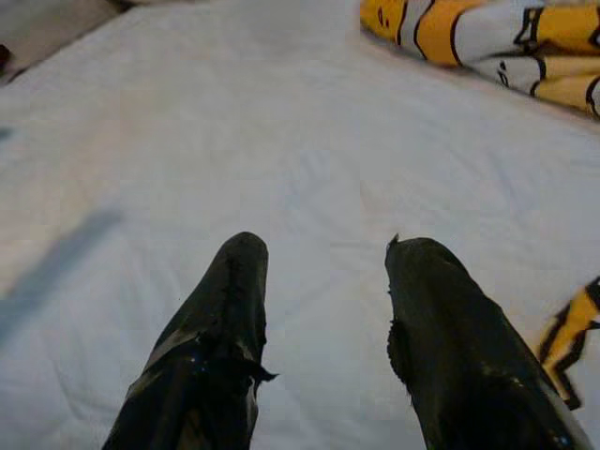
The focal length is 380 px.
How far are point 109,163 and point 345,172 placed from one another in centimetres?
29.7

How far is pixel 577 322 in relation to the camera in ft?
0.736

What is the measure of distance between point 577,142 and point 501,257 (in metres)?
0.164

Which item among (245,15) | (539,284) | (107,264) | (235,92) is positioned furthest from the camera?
(245,15)

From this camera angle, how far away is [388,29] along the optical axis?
0.549 m

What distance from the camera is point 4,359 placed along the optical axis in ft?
0.934

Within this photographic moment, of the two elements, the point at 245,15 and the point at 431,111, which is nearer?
the point at 431,111

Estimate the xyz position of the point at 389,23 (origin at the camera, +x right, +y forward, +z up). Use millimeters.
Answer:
(130, 543, 283)

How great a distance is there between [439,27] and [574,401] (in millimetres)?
436

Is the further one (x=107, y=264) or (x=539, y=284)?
(x=107, y=264)

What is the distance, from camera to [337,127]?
0.445 m

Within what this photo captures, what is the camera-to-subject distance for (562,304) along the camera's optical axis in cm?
23.7

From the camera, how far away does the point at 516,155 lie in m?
0.349

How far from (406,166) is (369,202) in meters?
0.062

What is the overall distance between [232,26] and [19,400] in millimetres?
836

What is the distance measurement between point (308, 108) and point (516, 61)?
243 millimetres

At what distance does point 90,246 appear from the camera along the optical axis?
1.157 feet

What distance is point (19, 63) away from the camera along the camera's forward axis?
2.709 ft

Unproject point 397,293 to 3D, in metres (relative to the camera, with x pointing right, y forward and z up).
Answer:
(0.024, 0.091, -0.018)

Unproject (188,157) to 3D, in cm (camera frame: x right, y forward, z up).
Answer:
(-13.1, 44.8, 7.4)

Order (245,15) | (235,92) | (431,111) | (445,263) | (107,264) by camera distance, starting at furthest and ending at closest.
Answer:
(245,15)
(235,92)
(431,111)
(107,264)
(445,263)

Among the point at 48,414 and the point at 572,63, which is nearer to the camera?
the point at 48,414

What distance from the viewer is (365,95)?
1.622ft
